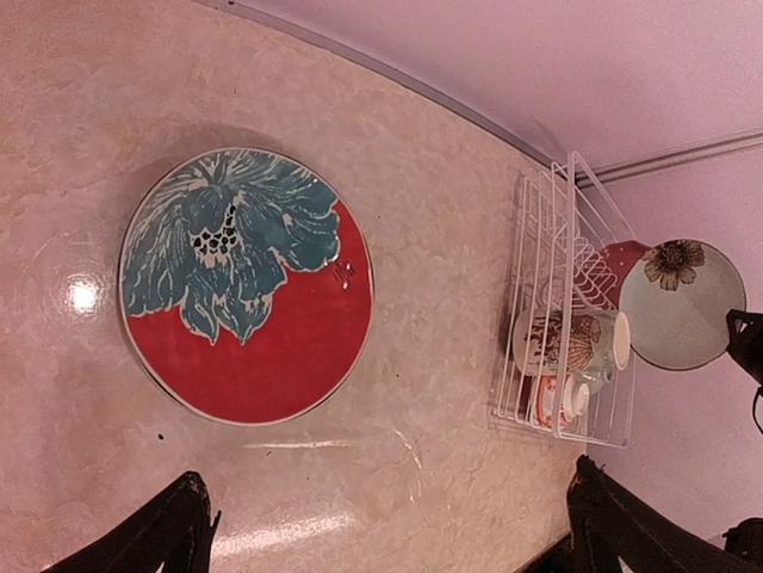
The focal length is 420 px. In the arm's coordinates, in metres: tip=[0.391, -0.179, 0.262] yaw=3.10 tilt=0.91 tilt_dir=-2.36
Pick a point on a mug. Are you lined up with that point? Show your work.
Mug: at (600, 333)
Going straight down, the gripper lands at: (166, 401)
Offset right in the picture ≈ 0.422 m
Offset up in the picture ≈ 0.050 m
Picture right, in the arm's axes = (cos(yaw), sin(yaw)) = (cos(3.10), sin(3.10)) = (-0.999, 0.042)
Picture up, in the arm's axes = (-sin(yaw), cos(yaw)) = (-0.042, -0.999)
Move = offset right × picture right + offset up × picture up = 0.422 × (-0.999, 0.042) + 0.050 × (-0.042, -0.999) = (-0.424, -0.032) m
New position = tip + move = (0.391, -0.179) + (-0.424, -0.032) = (-0.033, -0.211) m
Length of the move = √((-0.424)² + (-0.032)²) = 0.425 m
Lined up (within 0.02 m)? 0.425 ≥ 0.02, so no
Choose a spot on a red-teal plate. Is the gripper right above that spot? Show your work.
Red-teal plate: at (247, 281)
Going straight down, the gripper lands at: (166, 401)
Offset right in the picture ≈ 0.057 m
Offset up in the picture ≈ 0.093 m
Picture right, in the arm's axes = (cos(yaw), sin(yaw)) = (cos(3.10), sin(3.10)) = (-0.999, 0.042)
Picture up, in the arm's axes = (-sin(yaw), cos(yaw)) = (-0.042, -0.999)
Move = offset right × picture right + offset up × picture up = 0.057 × (-0.999, 0.042) + 0.093 × (-0.042, -0.999) = (-0.061, -0.091) m
New position = tip + move = (0.391, -0.179) + (-0.061, -0.091) = (0.330, -0.270) m
Length of the move = √((-0.061)² + (-0.091)²) = 0.110 m
Lined up (within 0.02 m)? 0.110 ≥ 0.02, so no
